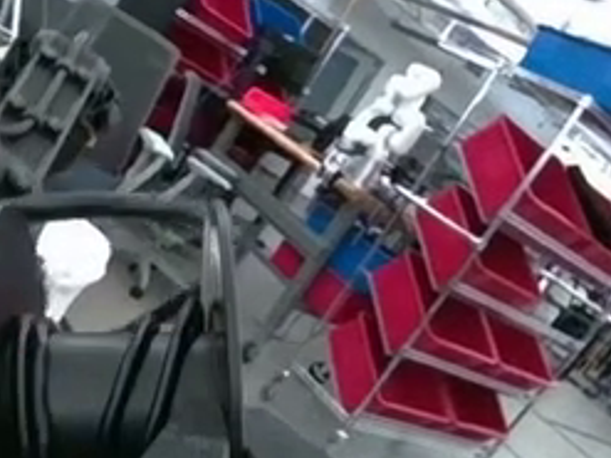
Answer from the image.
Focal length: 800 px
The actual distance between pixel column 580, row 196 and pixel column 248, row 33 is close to 2.22 m.
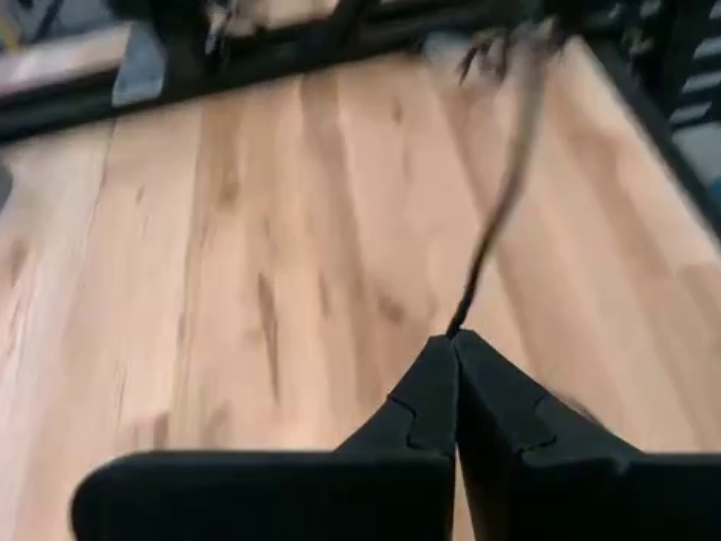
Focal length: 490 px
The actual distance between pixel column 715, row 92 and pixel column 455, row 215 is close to 0.42 m.
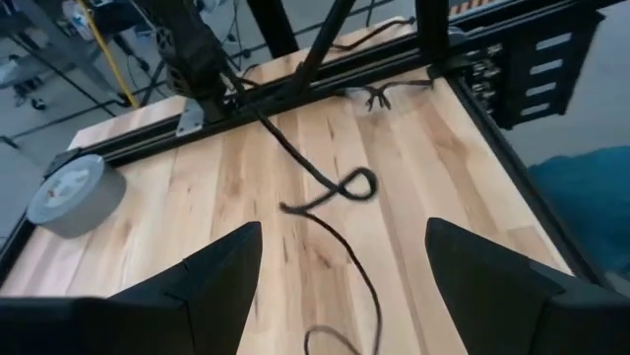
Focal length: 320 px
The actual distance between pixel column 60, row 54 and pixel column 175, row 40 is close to 2.97 m.
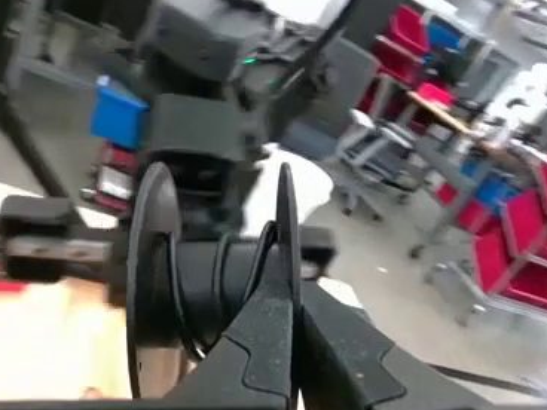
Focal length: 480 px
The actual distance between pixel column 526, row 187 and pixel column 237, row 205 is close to 3.35 m.
